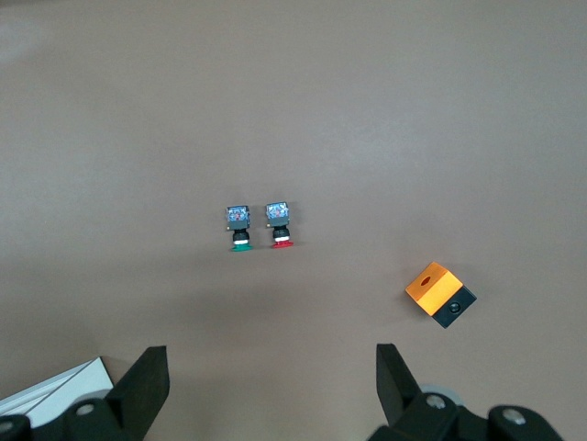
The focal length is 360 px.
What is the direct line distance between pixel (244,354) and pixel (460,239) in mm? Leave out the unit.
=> 447
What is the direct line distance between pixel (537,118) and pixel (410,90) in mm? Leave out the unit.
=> 221
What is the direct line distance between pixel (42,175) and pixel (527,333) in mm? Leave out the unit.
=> 934
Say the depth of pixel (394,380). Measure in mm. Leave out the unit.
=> 120
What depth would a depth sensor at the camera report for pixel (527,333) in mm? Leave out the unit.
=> 637
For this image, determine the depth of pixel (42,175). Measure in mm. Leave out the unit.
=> 651
